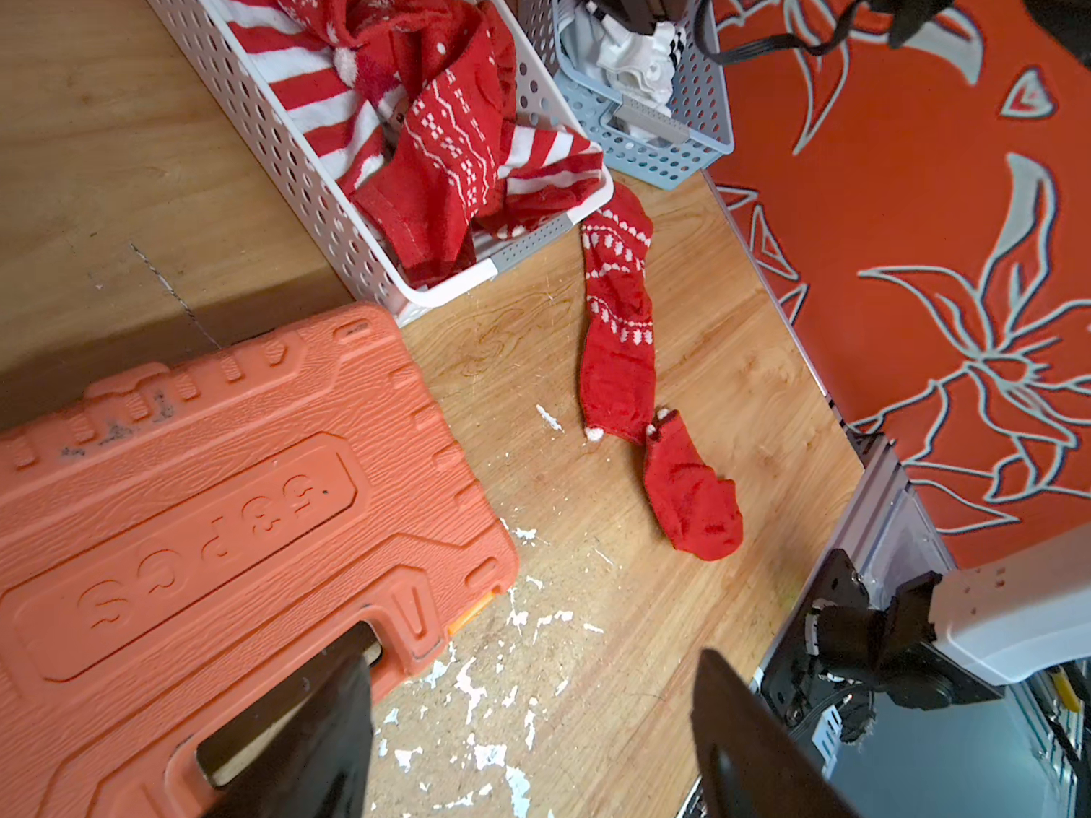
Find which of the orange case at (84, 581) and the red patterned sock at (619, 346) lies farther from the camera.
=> red patterned sock
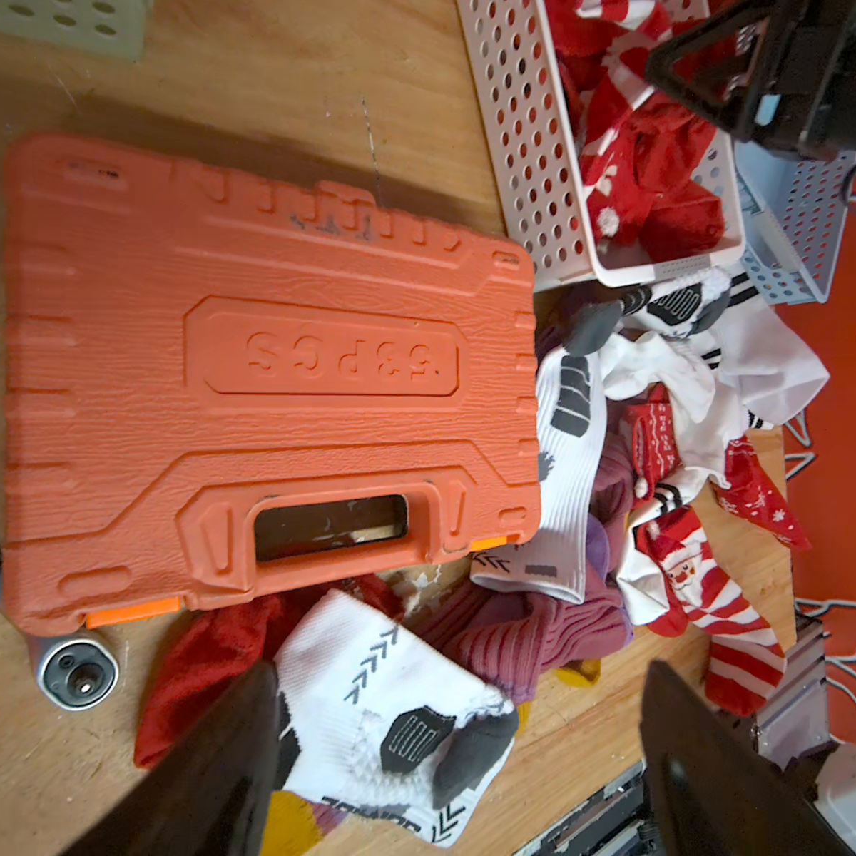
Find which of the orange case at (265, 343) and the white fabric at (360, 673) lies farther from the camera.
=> white fabric
